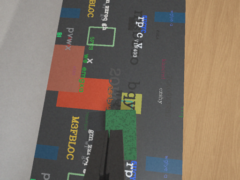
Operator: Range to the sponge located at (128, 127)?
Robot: I'd say 14.1 inches.
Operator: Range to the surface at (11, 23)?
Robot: I'd say 47.7 inches.
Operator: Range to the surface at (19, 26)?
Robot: I'd say 47.3 inches.
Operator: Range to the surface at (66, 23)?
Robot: I'd say 18.2 inches.
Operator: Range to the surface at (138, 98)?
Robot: I'd say 16.0 inches.
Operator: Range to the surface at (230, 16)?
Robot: I'd say 17.2 inches.
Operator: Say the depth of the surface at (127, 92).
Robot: The surface at (127, 92) sits about 16.2 inches away.
